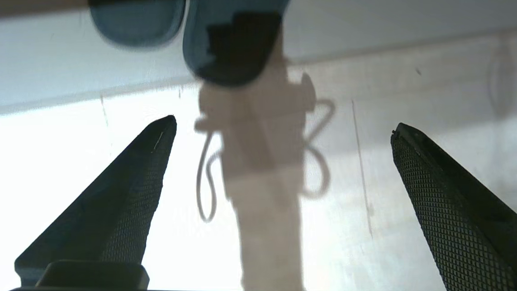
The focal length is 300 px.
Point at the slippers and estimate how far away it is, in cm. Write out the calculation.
Pixel: (234, 43)
Opposite edges: (187, 16), (277, 34)
Apparent size = sqrt((277 - 187)^2 + (34 - 16)^2) = 92 px
Physical size: about 8.7 cm
Distance = focal length * physical size / apparent size = 300 * 8.7 / 92 = 28.4 cm
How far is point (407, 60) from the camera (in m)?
0.416
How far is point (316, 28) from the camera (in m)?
0.309
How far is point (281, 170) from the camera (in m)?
0.394
